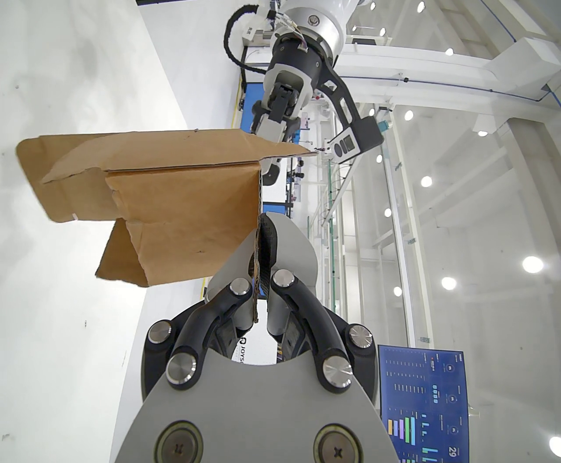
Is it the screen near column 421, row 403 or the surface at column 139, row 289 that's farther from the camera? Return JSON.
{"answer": "screen near column 421, row 403"}

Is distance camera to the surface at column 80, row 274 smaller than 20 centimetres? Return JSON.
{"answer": false}

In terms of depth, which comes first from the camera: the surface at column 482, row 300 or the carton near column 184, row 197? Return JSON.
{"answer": "carton near column 184, row 197"}

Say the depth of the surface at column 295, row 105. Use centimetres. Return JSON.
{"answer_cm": 19.8}

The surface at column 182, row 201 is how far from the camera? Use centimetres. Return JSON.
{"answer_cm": 11.3}

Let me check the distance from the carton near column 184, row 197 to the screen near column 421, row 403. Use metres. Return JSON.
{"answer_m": 3.173}

